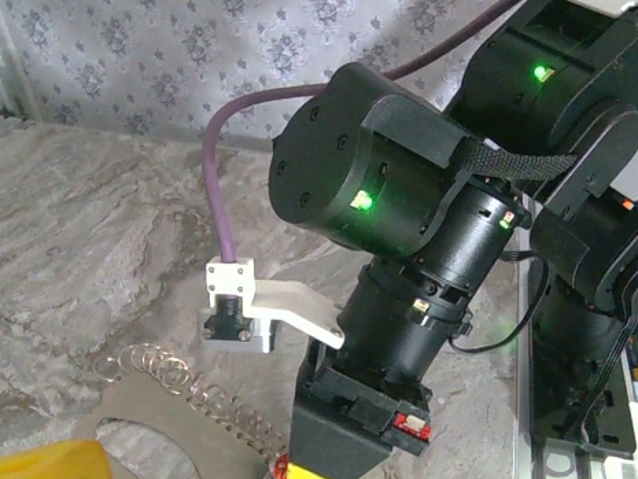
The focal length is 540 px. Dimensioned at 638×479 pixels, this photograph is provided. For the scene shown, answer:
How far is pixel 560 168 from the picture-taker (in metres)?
0.220

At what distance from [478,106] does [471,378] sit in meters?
0.226

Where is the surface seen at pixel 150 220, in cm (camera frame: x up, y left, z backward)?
(1.9, 17.3, -57.5)

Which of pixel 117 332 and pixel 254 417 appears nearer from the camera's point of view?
pixel 254 417

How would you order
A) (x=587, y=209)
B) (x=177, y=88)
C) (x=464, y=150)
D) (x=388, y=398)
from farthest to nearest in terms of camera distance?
(x=177, y=88) → (x=587, y=209) → (x=388, y=398) → (x=464, y=150)

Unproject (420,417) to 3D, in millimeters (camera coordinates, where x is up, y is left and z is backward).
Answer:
(-86, -49, -251)

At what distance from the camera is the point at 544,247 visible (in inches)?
14.03

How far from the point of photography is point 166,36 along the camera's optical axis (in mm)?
728

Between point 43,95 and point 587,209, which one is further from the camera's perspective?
point 43,95

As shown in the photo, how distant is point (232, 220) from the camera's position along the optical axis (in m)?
0.573

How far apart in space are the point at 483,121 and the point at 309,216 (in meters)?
0.106

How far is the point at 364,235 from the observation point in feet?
0.721

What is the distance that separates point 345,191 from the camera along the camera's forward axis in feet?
0.665

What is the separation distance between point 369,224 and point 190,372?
0.255 meters

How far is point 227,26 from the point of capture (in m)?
0.697

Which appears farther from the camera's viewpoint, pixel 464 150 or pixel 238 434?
pixel 238 434

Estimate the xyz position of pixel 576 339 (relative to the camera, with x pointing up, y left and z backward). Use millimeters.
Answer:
(-73, -188, -372)

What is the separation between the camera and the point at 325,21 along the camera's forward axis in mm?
655

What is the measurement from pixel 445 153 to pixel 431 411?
0.225 m

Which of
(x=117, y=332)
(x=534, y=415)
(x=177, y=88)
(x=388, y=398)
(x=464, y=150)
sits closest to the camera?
(x=464, y=150)

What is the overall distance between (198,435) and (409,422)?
179 mm

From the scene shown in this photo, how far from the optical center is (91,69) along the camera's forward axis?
79.2 centimetres

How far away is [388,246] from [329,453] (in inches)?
4.89
